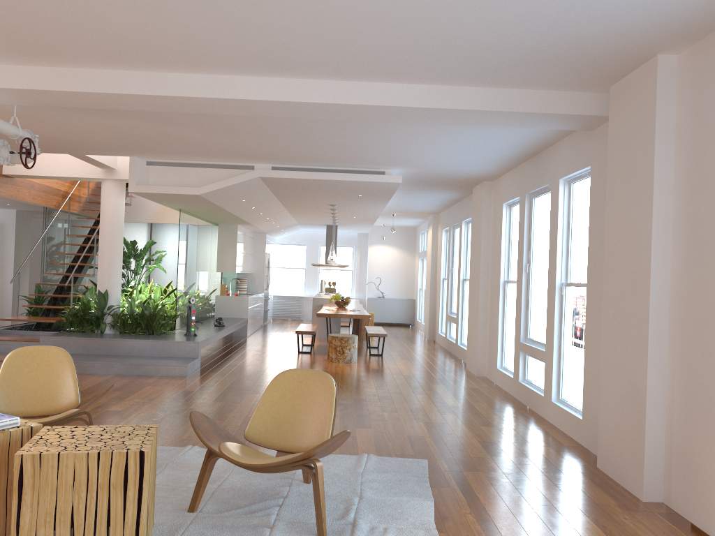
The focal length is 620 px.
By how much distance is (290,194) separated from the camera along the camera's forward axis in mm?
9411

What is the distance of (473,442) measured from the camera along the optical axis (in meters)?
5.08

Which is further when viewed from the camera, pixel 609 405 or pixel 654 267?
pixel 609 405

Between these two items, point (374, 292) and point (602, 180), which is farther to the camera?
point (374, 292)

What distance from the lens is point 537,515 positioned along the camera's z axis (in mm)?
3560

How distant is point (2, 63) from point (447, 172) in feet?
16.7

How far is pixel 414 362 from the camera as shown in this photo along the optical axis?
9706 mm

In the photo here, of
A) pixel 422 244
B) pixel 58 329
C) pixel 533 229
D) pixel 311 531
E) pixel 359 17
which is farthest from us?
pixel 422 244

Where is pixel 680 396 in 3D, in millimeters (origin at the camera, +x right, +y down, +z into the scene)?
(1933, 771, 3706)

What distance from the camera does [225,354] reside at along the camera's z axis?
976 centimetres

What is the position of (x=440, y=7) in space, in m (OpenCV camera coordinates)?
(0.45, -1.40, 3.33)

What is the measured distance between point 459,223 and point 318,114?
6261 mm

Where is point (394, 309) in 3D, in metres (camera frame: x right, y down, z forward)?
(0.99, 1.13, 16.78)

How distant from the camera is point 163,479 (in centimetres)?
390

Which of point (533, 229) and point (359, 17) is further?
point (533, 229)

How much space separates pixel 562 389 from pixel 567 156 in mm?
2181

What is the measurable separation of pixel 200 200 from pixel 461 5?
5786mm

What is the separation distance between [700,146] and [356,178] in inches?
184

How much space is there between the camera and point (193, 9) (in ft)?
11.4

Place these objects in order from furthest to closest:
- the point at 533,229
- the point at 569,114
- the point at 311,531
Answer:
the point at 533,229, the point at 569,114, the point at 311,531

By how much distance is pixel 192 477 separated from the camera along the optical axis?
3979mm

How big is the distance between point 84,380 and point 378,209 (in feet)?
19.0

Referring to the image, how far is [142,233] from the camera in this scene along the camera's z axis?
13.2 meters
